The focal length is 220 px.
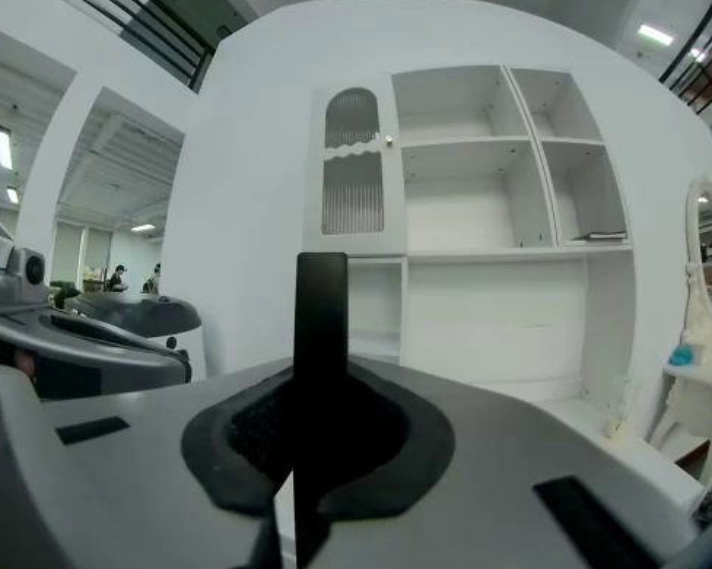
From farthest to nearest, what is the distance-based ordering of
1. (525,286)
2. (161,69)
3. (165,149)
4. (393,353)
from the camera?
1. (165,149)
2. (161,69)
3. (525,286)
4. (393,353)

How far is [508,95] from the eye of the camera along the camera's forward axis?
49.4cm

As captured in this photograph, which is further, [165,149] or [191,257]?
[165,149]

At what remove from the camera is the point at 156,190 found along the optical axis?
2.50m

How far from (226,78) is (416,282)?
2150 mm

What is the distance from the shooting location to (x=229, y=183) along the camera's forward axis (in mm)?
1064

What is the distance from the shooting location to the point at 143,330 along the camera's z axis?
605 mm

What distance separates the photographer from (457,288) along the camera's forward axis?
0.77 meters

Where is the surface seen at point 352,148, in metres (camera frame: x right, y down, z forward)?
(-0.004, -0.411, 0.589)

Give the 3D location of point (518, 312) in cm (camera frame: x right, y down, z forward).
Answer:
(57.7, 11.7, 71.4)

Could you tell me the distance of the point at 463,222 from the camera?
0.76 metres

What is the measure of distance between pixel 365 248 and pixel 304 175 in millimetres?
593

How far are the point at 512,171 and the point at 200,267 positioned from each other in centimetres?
157.3

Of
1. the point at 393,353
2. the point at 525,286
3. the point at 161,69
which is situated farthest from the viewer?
the point at 161,69

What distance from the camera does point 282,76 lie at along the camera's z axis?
97.9cm

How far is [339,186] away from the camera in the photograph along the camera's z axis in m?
0.61

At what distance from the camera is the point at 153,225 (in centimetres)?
379.1

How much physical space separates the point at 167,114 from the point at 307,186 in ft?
5.86

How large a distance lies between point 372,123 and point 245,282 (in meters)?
0.90

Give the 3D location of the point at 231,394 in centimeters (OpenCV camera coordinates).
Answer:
(-4.1, 3.9, 6.6)

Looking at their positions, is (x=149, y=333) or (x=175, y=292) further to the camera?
(x=175, y=292)

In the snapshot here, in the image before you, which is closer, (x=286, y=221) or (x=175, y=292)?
(x=286, y=221)

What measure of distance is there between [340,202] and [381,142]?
0.22 m
